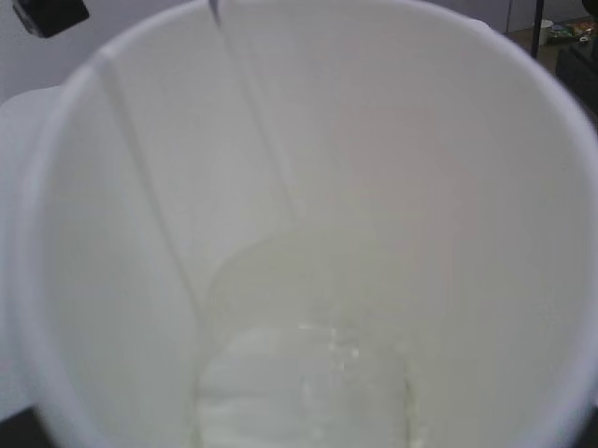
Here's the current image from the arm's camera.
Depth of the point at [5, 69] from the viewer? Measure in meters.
about 0.581 meters
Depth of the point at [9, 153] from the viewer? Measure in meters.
about 0.470 meters
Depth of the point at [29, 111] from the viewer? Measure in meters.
about 0.536 meters
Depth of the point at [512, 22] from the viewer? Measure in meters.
about 2.191 meters
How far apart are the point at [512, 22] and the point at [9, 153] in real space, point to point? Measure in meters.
about 2.310 meters
